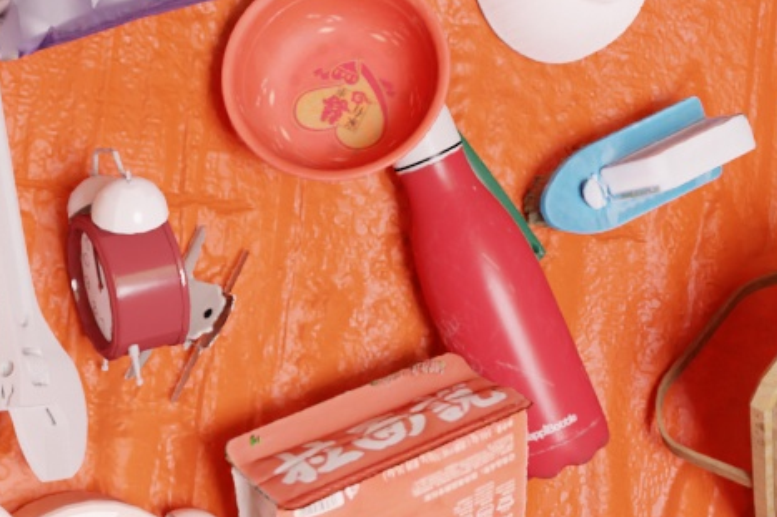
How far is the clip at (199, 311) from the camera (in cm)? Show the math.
Edge pixels: (249, 249), (171, 397)
Physical span across the line of sight ≈ 9.6 cm
Apparent span = sqrt((249 - 171)^2 + (397 - 249)^2) = 167 px
Focal length ≈ 1530 px
Distance = focal length * physical span / apparent span = 1530 * 9.6 / 167 = 88.0 cm
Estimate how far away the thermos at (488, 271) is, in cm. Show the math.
Edge pixels: (438, 116), (585, 463)
Physical span across the line of sight ≈ 22.8 cm
Apparent span = sqrt((585 - 438)^2 + (463 - 116)^2) = 377 px
Distance = focal length * physical span / apparent span = 1530 * 22.8 / 377 = 92.5 cm
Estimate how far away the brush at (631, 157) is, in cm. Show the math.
Edge pixels: (535, 218), (743, 115)
Physical span across the line of sight ≈ 14.5 cm
Apparent span = sqrt((743 - 535)^2 + (218 - 115)^2) = 232 px
Distance = focal length * physical span / apparent span = 1530 * 14.5 / 232 = 95.6 cm
